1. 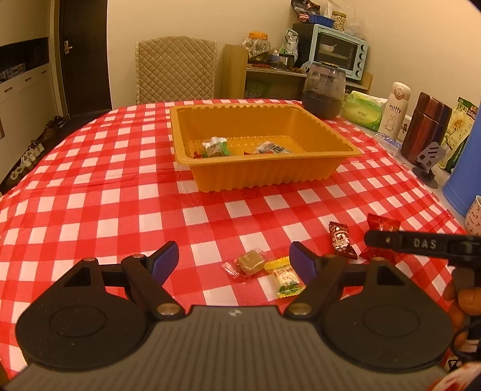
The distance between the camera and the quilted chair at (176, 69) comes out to 1023 millimeters.
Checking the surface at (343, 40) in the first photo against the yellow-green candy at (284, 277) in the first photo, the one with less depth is the yellow-green candy at (284, 277) in the first photo.
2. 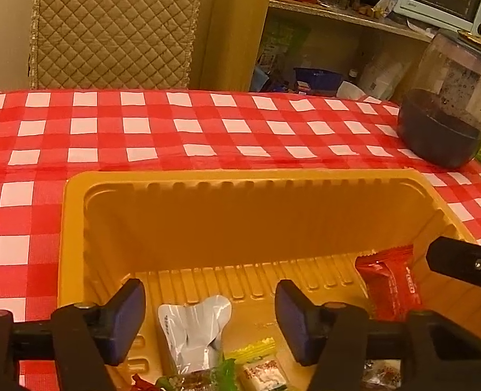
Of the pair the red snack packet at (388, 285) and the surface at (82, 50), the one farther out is the surface at (82, 50).
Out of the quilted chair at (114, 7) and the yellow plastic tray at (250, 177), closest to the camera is the yellow plastic tray.
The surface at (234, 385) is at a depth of 181 millimeters.
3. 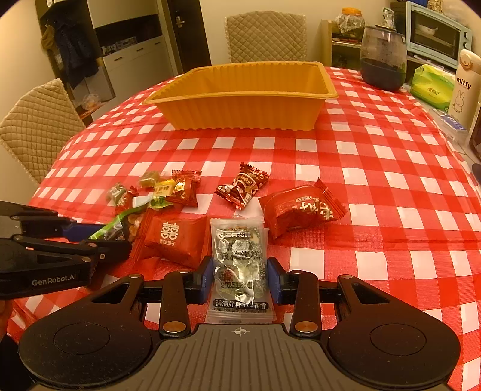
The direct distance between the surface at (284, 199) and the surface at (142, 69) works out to 2878 millimeters.
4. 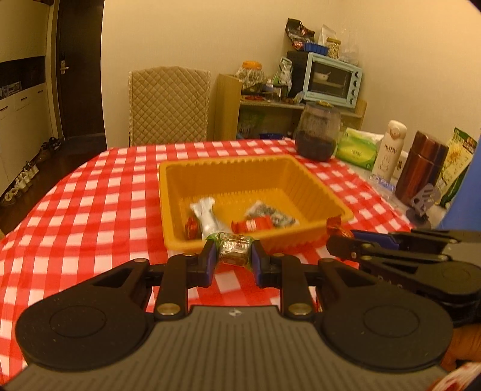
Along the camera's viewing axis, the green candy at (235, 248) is 136 millimeters out.
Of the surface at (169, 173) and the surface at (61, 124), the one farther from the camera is the surface at (61, 124).
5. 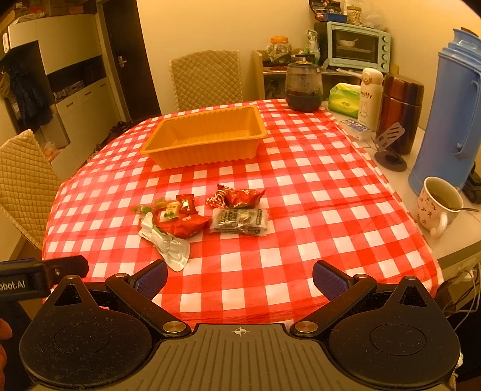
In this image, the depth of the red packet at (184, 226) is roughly 329 millimeters.
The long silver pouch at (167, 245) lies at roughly 316 millimeters from the camera.
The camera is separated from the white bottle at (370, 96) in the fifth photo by 492 millimeters.
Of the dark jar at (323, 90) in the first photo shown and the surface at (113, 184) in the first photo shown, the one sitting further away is the dark jar at (323, 90) in the first photo shown.
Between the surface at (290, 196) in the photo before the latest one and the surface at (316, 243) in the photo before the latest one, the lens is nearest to the surface at (316, 243) in the photo before the latest one.
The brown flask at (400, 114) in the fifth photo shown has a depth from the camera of 409 millimeters.
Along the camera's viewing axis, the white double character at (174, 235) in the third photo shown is 174 millimeters out.
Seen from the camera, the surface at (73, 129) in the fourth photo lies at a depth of 2427 millimeters.
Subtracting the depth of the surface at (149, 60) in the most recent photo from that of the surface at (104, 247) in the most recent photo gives -912 millimeters.
